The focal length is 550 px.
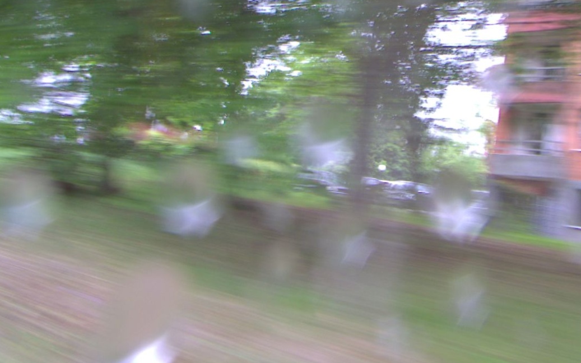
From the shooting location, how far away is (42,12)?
6905mm

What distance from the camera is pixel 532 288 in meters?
5.53

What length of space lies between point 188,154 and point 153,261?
51.4 ft

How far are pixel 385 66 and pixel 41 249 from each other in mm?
4519

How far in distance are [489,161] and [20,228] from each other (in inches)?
694

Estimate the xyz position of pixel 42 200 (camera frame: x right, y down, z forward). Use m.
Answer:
(-3.97, 0.31, 9.50)

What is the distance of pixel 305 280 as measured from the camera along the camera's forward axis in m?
5.50

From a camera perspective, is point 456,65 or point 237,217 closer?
point 456,65

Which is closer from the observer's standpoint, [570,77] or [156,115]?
[570,77]

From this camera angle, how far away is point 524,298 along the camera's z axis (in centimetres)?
509

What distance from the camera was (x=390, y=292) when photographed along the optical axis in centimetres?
510

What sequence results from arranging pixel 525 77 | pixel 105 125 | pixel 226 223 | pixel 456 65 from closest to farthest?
pixel 456 65 → pixel 525 77 → pixel 105 125 → pixel 226 223

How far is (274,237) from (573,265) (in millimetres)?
3969

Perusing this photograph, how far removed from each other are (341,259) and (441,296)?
5.29 ft

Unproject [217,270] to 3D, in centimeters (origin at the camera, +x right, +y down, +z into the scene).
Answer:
(-72, 86, 562)

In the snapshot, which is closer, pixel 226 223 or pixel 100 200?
pixel 226 223

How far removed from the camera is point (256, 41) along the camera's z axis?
545 cm

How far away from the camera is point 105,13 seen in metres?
5.86

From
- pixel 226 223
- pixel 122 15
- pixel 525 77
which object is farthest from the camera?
pixel 226 223

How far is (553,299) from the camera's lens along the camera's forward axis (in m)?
5.03

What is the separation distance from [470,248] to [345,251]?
2053mm

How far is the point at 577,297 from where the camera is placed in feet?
16.8

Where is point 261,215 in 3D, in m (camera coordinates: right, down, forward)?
(-0.46, 0.55, 9.47)
